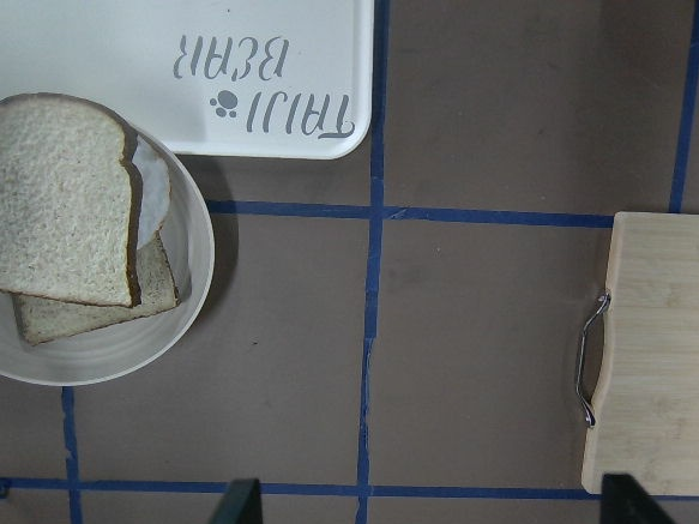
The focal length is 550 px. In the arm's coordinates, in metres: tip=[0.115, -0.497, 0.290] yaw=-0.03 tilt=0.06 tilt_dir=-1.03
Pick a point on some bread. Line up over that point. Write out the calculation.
Bread: pixel (70, 180)
Where the gripper would land: (391, 309)
Error right in the image ≈ -0.194 m
Error up in the image ≈ 0.099 m
Image right, in the arm's axes = (cos(yaw), sin(yaw)) = (cos(-0.03), sin(-0.03)) = (1.000, -0.030)
Image up, in the arm's axes = (-sin(yaw), cos(yaw)) = (0.030, 1.000)
Move = error right × image right + error up × image up = -0.194 × (1.000, -0.030) + 0.099 × (0.030, 1.000) = (-0.191, 0.105) m
Goal = tip + move = (0.115, -0.497) + (-0.191, 0.105) = (-0.076, -0.392) m
Distance to move = √((-0.191)² + 0.105²) = 0.218 m
Lined up already (within 0.02 m)? 0.218 ≥ 0.02, so no
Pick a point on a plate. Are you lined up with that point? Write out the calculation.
Plate: pixel (110, 353)
Where the gripper would land: (391, 309)
Error right in the image ≈ -0.220 m
Error up in the image ≈ -0.029 m
Image right, in the arm's axes = (cos(yaw), sin(yaw)) = (cos(-0.03), sin(-0.03)) = (1.000, -0.030)
Image up, in the arm's axes = (-sin(yaw), cos(yaw)) = (0.030, 1.000)
Move = error right × image right + error up × image up = -0.220 × (1.000, -0.030) + (-0.029) × (0.030, 1.000) = (-0.221, -0.022) m
Goal = tip + move = (0.115, -0.497) + (-0.221, -0.022) = (-0.106, -0.519) m
Distance to move = √((-0.221)² + (-0.022)²) = 0.222 m
Lined up (within 0.02 m)? 0.222 ≥ 0.02, so no
